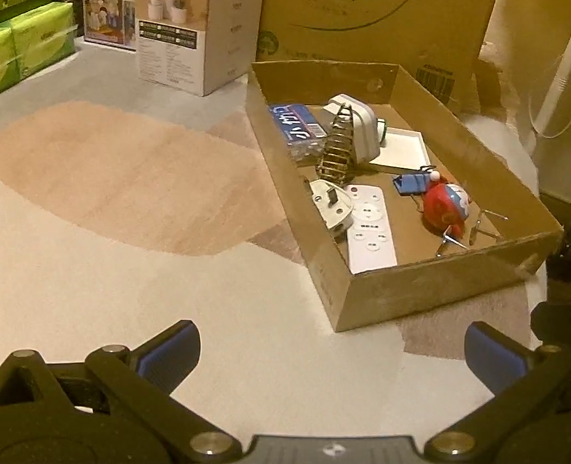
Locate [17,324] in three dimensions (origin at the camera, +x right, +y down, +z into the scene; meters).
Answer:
(-0.205, 0.070, 0.260)

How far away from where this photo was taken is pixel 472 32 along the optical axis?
44.7cm

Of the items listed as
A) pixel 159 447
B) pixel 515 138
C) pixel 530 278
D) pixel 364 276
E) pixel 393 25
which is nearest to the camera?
pixel 159 447

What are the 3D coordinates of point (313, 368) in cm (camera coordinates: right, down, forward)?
(1.8, 9.3, 27.0)

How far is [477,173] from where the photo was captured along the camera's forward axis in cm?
40.4

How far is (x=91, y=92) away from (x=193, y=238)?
1.083 ft

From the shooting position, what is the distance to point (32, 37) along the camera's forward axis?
1.681 ft

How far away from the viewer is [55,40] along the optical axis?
21.95 inches

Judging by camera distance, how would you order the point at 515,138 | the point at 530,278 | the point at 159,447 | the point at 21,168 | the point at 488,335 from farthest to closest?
the point at 515,138
the point at 21,168
the point at 530,278
the point at 488,335
the point at 159,447

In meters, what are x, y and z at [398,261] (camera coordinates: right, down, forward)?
(0.096, 0.026, 0.345)

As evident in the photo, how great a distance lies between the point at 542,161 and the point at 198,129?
1.133 meters

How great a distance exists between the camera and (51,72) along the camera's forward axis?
1.824 ft

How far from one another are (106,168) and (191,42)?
0.660 feet

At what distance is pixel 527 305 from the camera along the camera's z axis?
32.1 centimetres

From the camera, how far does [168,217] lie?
35.9 cm

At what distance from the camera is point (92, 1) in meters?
0.597

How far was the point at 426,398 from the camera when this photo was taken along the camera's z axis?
0.842 feet

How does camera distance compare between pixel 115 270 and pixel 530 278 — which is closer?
pixel 115 270

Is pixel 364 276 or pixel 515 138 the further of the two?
pixel 515 138

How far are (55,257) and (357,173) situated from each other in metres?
0.309

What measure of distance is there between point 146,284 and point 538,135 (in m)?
0.986

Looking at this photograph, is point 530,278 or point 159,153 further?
point 159,153

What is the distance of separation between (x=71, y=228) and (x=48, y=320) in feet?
0.312
